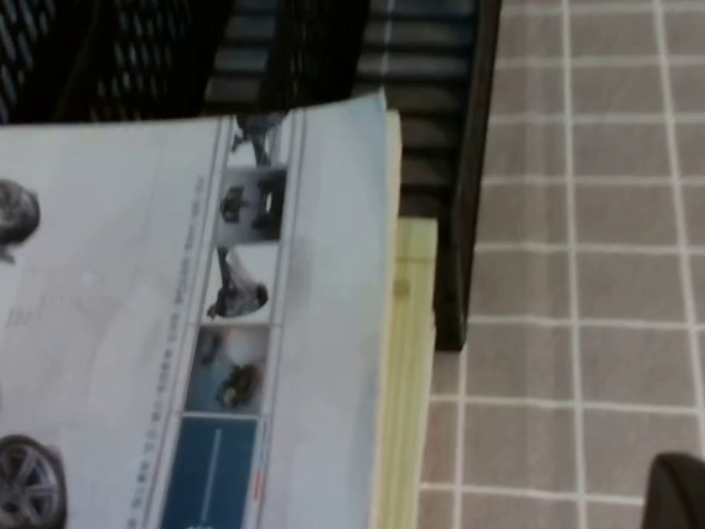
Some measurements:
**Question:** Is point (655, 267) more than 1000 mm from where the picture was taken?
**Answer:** nope

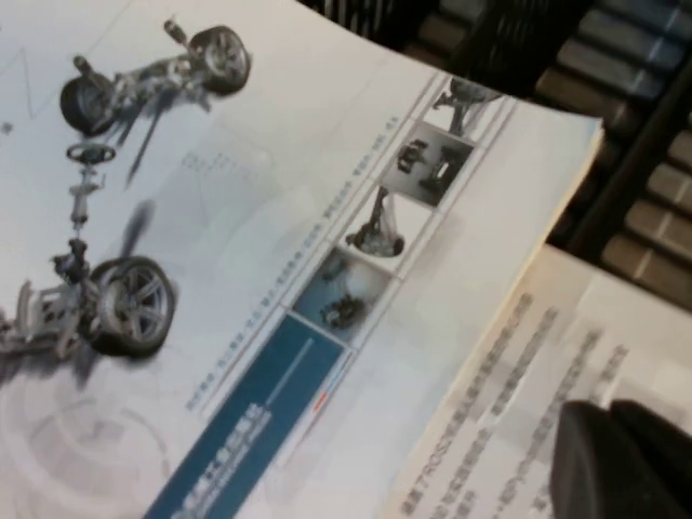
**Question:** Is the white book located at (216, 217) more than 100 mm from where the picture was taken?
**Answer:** yep

